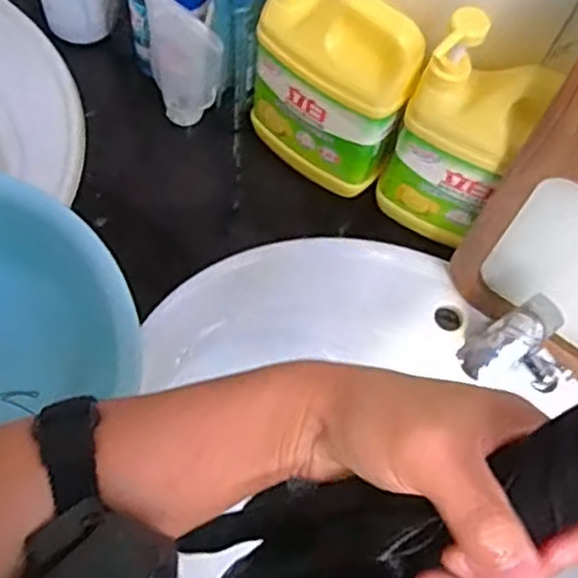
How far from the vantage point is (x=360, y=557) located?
0.940 feet

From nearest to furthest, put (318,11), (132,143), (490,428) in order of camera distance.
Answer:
(490,428)
(318,11)
(132,143)

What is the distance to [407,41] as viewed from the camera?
55.8 centimetres

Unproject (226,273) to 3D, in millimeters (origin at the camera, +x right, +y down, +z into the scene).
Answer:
(-60, -14, 660)

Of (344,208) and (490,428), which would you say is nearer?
(490,428)

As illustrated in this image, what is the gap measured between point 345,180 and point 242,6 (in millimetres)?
191

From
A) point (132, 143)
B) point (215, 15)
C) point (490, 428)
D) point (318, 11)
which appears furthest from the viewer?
point (132, 143)

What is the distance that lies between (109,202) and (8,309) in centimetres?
15.7

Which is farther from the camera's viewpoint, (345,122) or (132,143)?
(132,143)

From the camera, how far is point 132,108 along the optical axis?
786 mm

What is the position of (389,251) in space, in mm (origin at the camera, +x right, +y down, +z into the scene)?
(98, -37, 712)

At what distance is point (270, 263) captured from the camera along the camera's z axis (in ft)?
2.18

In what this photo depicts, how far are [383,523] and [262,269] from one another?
402mm

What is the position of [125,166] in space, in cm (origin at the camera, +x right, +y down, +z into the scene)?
(-17.6, -13.0, 74.4)

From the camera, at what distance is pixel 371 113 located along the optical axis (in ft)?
1.98

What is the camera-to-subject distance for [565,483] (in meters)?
0.24

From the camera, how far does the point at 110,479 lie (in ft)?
0.94

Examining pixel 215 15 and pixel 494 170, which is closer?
pixel 494 170

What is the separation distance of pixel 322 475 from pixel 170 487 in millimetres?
65

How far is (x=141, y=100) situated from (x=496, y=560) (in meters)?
0.68

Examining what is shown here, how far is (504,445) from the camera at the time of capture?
0.868 feet

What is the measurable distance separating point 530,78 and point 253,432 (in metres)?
0.39

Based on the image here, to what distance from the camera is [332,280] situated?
0.68 m
